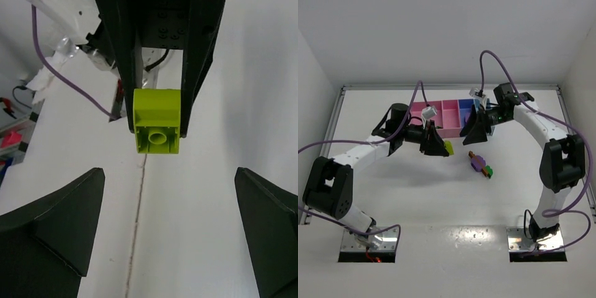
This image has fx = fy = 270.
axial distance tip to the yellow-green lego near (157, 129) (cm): 4.7
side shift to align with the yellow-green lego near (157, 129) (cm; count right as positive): -0.8
